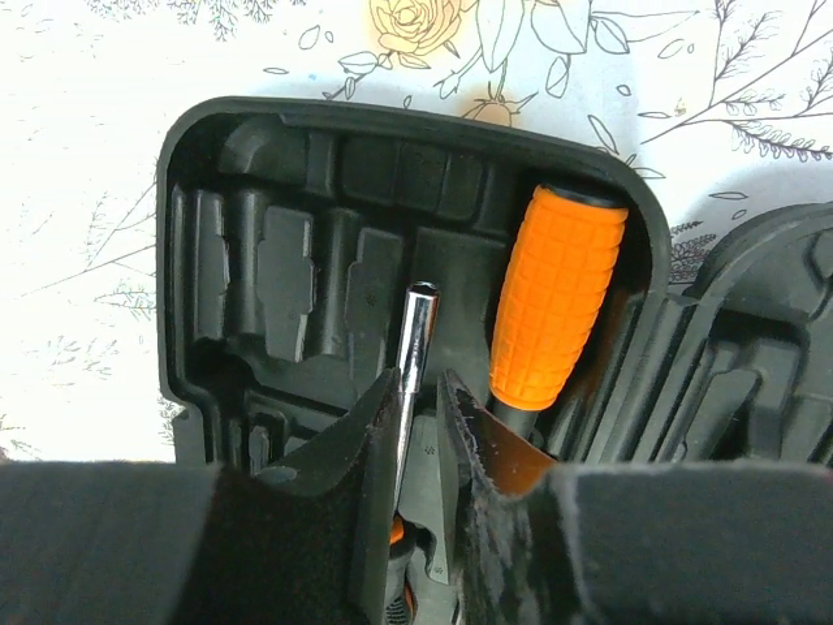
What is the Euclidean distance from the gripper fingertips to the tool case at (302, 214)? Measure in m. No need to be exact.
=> 0.06 meters
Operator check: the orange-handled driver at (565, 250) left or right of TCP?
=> right
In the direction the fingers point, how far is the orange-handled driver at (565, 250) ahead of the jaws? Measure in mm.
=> 8 millimeters
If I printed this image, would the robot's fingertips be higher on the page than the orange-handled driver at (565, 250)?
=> no
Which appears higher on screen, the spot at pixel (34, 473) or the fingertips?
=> the fingertips
